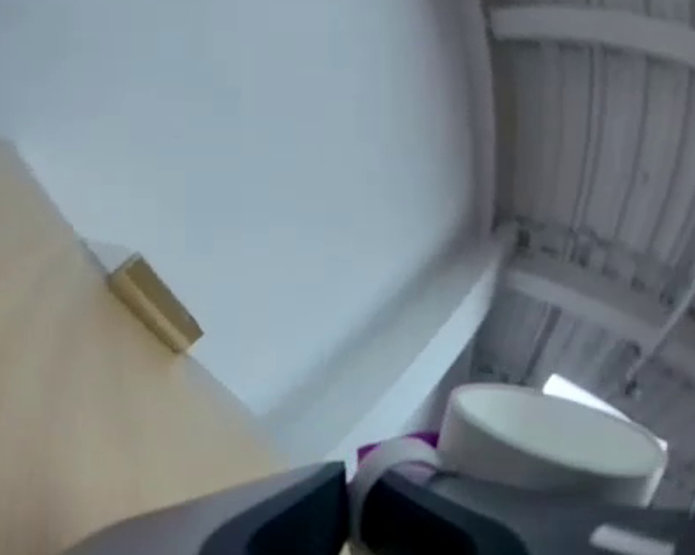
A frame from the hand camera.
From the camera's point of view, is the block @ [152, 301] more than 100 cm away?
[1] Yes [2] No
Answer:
[2] No
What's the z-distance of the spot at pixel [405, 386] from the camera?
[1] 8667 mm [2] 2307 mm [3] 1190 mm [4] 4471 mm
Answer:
[3] 1190 mm
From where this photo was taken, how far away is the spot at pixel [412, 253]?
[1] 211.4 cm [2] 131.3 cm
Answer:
[2] 131.3 cm
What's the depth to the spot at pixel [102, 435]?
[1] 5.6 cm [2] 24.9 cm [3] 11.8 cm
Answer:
[3] 11.8 cm
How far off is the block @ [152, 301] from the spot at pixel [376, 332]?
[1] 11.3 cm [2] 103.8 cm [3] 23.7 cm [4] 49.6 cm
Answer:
[2] 103.8 cm
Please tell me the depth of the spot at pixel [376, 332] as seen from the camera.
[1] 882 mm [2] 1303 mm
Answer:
[2] 1303 mm
